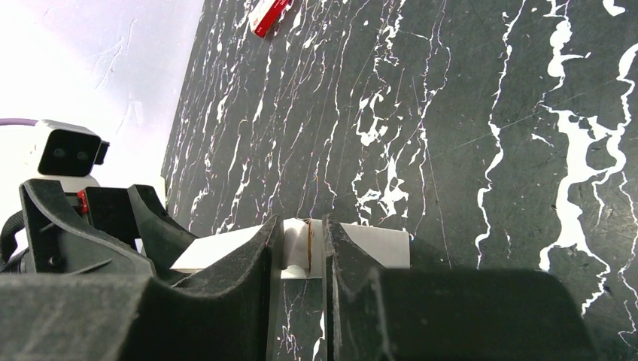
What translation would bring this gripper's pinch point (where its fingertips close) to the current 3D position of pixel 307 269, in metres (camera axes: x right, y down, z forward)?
(0.002, 0.022, 0.003)

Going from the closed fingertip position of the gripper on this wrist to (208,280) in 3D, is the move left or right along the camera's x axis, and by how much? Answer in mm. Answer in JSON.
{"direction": "left", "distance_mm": 18}

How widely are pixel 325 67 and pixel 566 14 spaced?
187 millimetres

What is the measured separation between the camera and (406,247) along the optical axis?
188 mm

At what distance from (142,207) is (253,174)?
11.6cm

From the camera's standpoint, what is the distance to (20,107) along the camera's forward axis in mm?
561

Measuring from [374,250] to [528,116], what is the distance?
0.341ft

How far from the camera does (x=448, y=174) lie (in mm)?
186

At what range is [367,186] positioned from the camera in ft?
0.76

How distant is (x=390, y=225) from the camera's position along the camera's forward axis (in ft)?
0.69

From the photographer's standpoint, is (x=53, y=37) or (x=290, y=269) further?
(x=53, y=37)

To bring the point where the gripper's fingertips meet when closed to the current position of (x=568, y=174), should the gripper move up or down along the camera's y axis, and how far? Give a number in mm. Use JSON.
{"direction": "up", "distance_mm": 22}

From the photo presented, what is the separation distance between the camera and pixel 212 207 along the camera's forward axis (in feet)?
1.43

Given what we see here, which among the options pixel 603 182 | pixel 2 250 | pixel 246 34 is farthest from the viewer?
pixel 246 34

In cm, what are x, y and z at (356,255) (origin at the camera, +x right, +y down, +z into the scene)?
(1.1, 2.1, 9.5)

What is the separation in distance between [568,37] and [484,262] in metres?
0.12

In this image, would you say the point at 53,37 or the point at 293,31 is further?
the point at 53,37

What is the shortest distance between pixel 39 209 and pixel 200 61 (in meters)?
0.47

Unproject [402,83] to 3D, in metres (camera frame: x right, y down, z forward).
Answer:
(0.057, -0.070, 0.227)

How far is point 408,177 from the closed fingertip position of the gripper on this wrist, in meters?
0.09

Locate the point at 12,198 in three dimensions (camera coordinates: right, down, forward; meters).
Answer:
(-0.541, 0.026, 0.569)

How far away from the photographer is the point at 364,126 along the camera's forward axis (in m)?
0.25

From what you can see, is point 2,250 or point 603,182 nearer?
point 603,182

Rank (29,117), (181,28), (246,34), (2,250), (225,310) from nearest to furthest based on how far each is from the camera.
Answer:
(225,310), (2,250), (246,34), (29,117), (181,28)

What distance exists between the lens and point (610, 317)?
0.406 ft

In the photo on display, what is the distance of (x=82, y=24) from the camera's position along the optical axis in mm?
597

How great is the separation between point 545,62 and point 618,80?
31 mm
